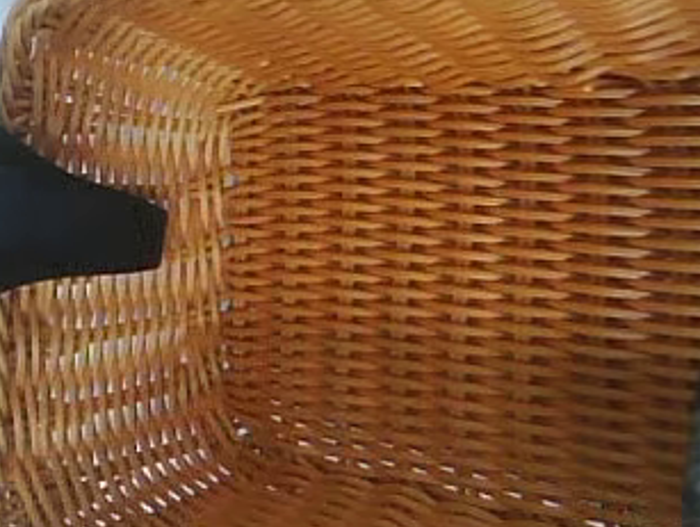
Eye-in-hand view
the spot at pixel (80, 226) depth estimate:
0.323 metres
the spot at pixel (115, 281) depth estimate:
0.358 metres
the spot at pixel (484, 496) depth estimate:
0.332 metres
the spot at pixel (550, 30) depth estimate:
0.280 metres
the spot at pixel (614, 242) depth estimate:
0.308 metres
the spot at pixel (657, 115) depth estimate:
0.300 metres
